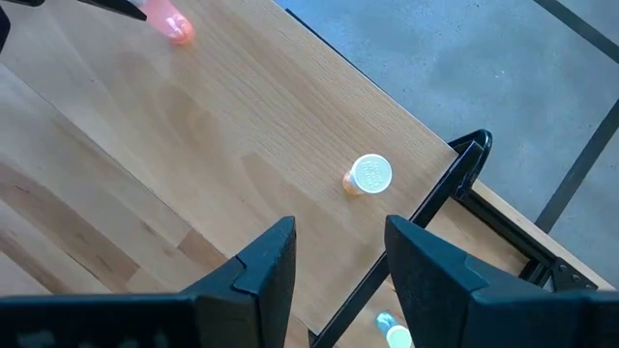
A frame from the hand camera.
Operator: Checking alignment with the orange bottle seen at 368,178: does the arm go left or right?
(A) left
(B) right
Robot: B
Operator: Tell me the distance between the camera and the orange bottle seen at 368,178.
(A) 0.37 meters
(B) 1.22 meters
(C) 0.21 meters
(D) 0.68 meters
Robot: C
